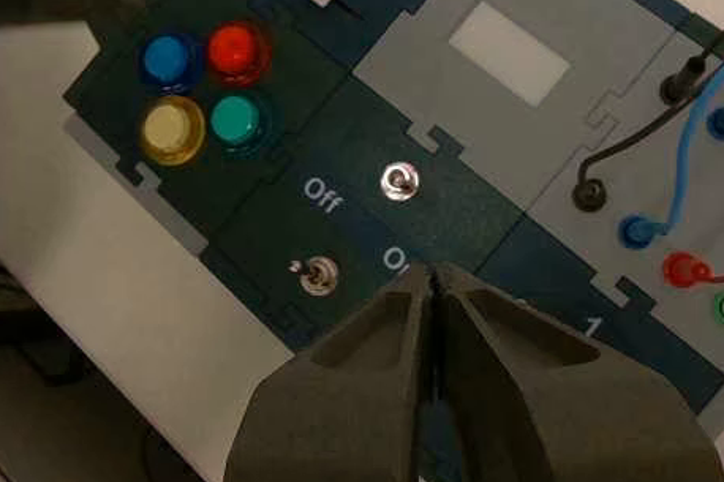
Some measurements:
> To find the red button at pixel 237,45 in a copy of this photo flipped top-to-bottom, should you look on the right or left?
Left.
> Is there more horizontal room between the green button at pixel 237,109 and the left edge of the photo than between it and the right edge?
No.
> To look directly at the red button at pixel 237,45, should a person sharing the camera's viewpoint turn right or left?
Left.
